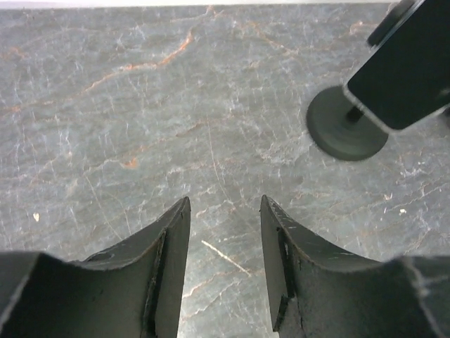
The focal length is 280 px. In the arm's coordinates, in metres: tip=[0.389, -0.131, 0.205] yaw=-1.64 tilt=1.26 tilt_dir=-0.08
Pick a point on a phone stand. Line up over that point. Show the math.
Phone stand: pixel (342, 132)
Spot straight below the gripper: (222, 245)
Offset right in the image ≈ 0.159 m
Offset up in the image ≈ 0.143 m
Image right, in the arm's axes = (cos(yaw), sin(yaw)) = (cos(-1.64), sin(-1.64)) = (-0.069, -0.998)
Image up, in the arm's axes = (-sin(yaw), cos(yaw)) = (0.998, -0.069)
Move = offset right × image right + offset up × image up = 0.159 × (-0.069, -0.998) + 0.143 × (0.998, -0.069) = (0.132, -0.169) m
Target = tip + move = (0.389, -0.131) + (0.132, -0.169) = (0.521, -0.300) m
Length of the move = √(0.132² + (-0.169)²) = 0.214 m
Lined up before moving (within 0.02 m)? 0.214 ≥ 0.02, so no
